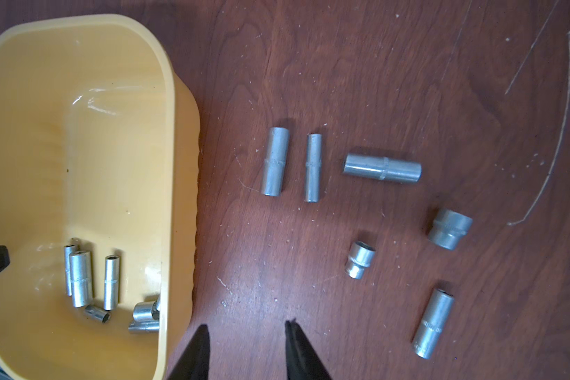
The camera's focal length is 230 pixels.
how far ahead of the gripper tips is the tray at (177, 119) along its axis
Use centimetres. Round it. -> 8
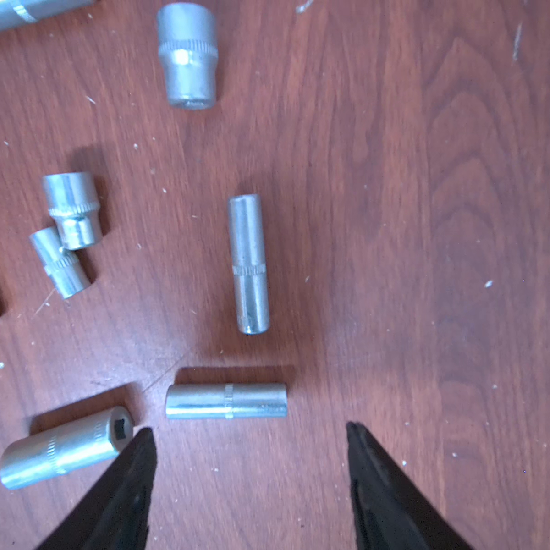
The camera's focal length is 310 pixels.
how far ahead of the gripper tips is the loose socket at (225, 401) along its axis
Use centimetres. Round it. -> 2
